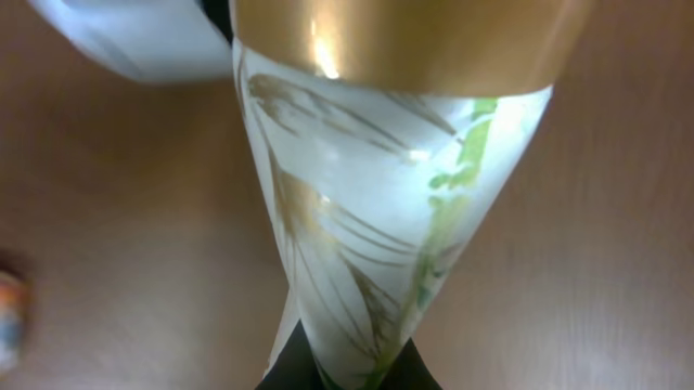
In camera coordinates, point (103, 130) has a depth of 0.258 m.
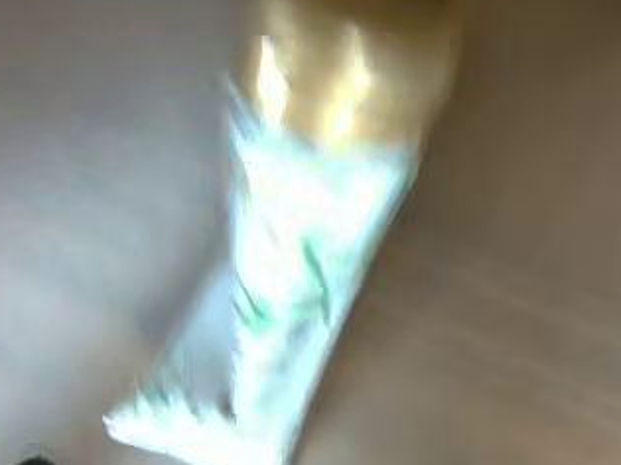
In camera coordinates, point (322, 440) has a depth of 0.255 m.
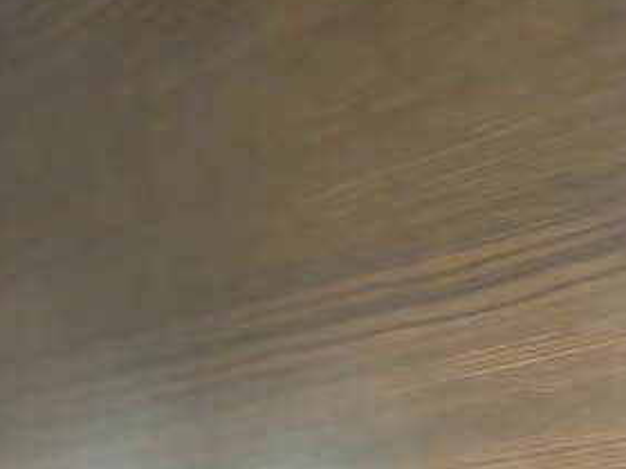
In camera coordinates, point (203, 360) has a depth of 0.365 m.
